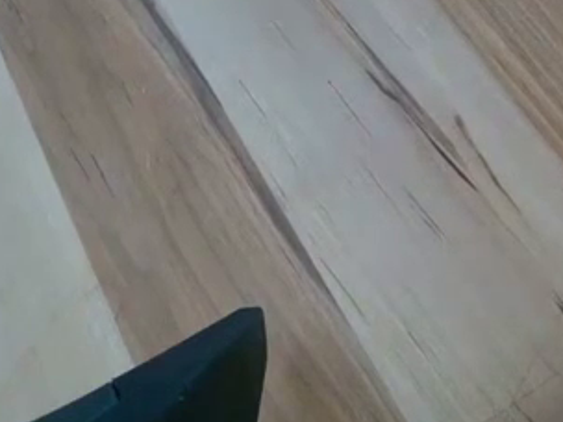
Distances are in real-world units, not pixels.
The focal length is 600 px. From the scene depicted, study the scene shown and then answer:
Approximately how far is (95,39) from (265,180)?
2.61 inches

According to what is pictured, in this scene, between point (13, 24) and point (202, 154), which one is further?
point (13, 24)

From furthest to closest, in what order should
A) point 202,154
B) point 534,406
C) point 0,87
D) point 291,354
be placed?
point 0,87 → point 202,154 → point 291,354 → point 534,406

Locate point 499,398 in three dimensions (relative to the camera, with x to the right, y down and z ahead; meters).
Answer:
(0.041, 0.036, 0.107)

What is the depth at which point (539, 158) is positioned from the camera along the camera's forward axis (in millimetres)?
120

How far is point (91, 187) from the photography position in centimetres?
15.7

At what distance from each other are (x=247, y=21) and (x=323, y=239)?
6.2 centimetres

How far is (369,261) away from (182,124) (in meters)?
0.06

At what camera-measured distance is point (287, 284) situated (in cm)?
13.0

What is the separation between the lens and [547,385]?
104mm

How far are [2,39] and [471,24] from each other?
0.13m

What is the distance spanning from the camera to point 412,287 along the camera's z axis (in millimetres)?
120

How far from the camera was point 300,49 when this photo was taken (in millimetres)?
150

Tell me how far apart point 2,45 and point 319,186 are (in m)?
0.10

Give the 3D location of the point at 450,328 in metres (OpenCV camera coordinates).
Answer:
(0.033, 0.023, 0.115)

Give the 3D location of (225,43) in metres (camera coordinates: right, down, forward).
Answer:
(-0.013, -0.042, 0.158)

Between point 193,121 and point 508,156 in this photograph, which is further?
point 193,121

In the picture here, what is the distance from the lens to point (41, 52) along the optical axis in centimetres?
17.7

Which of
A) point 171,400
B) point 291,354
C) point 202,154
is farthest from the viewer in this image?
point 202,154

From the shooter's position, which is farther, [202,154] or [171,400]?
[202,154]

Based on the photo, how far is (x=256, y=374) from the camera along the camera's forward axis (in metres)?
0.10

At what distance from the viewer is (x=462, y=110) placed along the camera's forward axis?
0.13m
